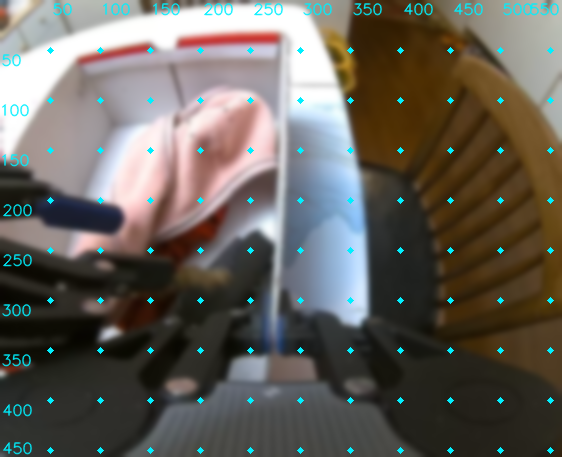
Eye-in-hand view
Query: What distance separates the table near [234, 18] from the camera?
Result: 42.4cm
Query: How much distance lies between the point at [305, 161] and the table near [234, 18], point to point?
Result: 34.1cm
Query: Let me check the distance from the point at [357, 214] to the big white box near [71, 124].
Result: 28.5cm
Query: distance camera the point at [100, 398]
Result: 4.5cm
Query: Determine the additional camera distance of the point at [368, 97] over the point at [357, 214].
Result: 113.8cm
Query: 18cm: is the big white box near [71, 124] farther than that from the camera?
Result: yes
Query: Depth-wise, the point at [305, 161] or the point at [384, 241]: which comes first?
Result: the point at [305, 161]
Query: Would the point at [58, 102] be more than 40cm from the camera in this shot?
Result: no
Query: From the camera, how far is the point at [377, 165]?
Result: 68.9cm
